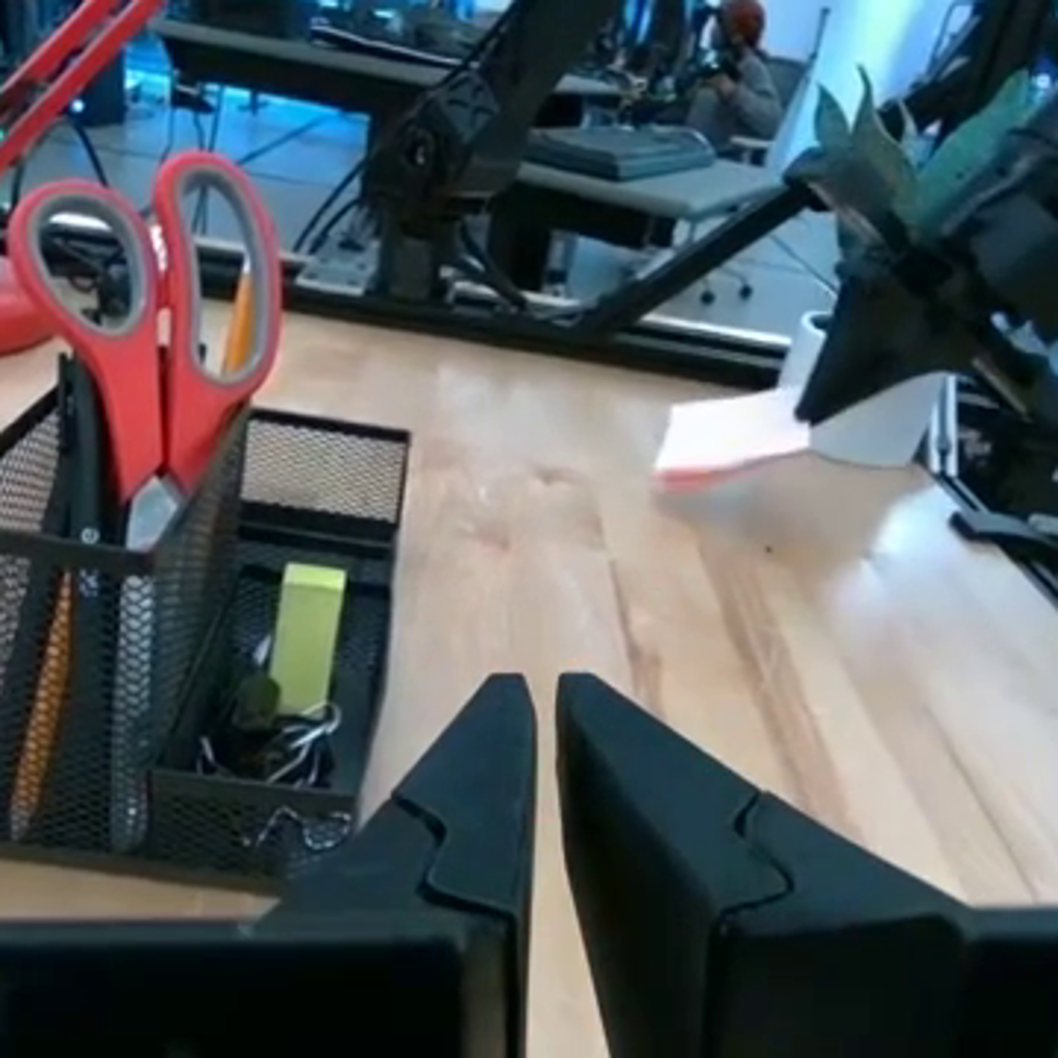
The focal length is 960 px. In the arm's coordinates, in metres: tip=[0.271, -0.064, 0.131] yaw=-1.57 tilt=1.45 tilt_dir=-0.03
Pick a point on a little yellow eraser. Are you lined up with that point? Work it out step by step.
Little yellow eraser: at (310, 583)
Spot straight below the gripper: below the picture
Offset right in the picture ≈ -0.037 m
Offset up in the picture ≈ 0.182 m
Picture right, in the arm's axes = (cos(yaw), sin(yaw)) = (cos(-1.57), sin(-1.57)) = (0.001, -1.000)
Picture up, in the arm's axes = (-sin(yaw), cos(yaw)) = (1.000, 0.001)
Move = offset right × picture right + offset up × picture up = -0.037 × (0.001, -1.000) + 0.182 × (1.000, 0.001) = (0.182, 0.037) m
Goal = tip + move = (0.271, -0.064) + (0.182, 0.037) = (0.453, -0.027) m
Length of the move = √(0.182² + 0.037²) = 0.186 m
Lined up (within 0.02 m)? 0.186 ≥ 0.02, so no
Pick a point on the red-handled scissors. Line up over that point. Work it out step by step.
Red-handled scissors: at (174, 395)
Spot straight below the gripper: below the picture
Offset right in the picture ≈ -0.080 m
Offset up in the picture ≈ 0.160 m
Picture right, in the arm's axes = (cos(yaw), sin(yaw)) = (cos(-1.57), sin(-1.57)) = (0.001, -1.000)
Picture up, in the arm's axes = (-sin(yaw), cos(yaw)) = (1.000, 0.001)
Move = offset right × picture right + offset up × picture up = -0.080 × (0.001, -1.000) + 0.160 × (1.000, 0.001) = (0.160, 0.080) m
Goal = tip + move = (0.271, -0.064) + (0.160, 0.080) = (0.431, 0.016) m
Length of the move = √(0.160² + 0.080²) = 0.179 m
Lined up before the move (within 0.02 m)? 0.179 ≥ 0.02, so no
